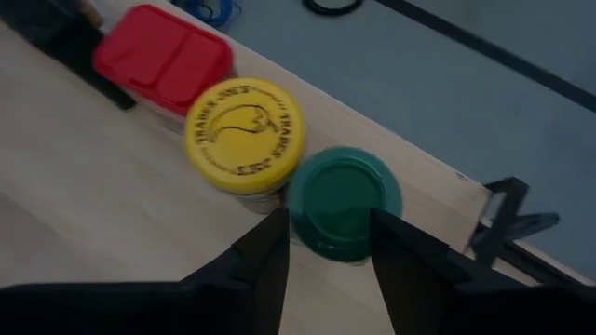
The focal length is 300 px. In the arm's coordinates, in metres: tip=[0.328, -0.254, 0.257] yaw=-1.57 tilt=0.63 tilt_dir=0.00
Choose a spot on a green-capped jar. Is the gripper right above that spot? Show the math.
Green-capped jar: at (344, 201)
Spot straight below the gripper: (330, 220)
Gap right in the image ≈ 0.006 m
Gap up in the image ≈ 0.007 m
Image right, in the arm's axes = (cos(yaw), sin(yaw)) = (cos(-1.57), sin(-1.57)) = (0.001, -1.000)
Image up, in the arm's axes = (-sin(yaw), cos(yaw)) = (1.000, 0.001)
Move = gap right × image right + gap up × image up = 0.006 × (0.001, -1.000) + 0.007 × (1.000, 0.001) = (0.007, -0.006) m
Target = tip + move = (0.328, -0.254) + (0.007, -0.006) = (0.335, -0.260) m
Distance to move = √(0.007² + (-0.006)²) = 0.009 m
Lined up (within 0.02 m)? 0.009 < 0.02, so yes
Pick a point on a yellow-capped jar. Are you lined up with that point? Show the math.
Yellow-capped jar: at (244, 137)
Spot straight below the gripper: (330, 220)
Gap right in the image ≈ -0.032 m
Gap up in the image ≈ 0.032 m
Image right, in the arm's axes = (cos(yaw), sin(yaw)) = (cos(-1.57), sin(-1.57)) = (0.001, -1.000)
Image up, in the arm's axes = (-sin(yaw), cos(yaw)) = (1.000, 0.001)
Move = gap right × image right + gap up × image up = -0.032 × (0.001, -1.000) + 0.032 × (1.000, 0.001) = (0.032, 0.032) m
Target = tip + move = (0.328, -0.254) + (0.032, 0.032) = (0.360, -0.222) m
Distance to move = √(0.032² + 0.032²) = 0.045 m
Lined up (within 0.02 m)? 0.045 ≥ 0.02, so no
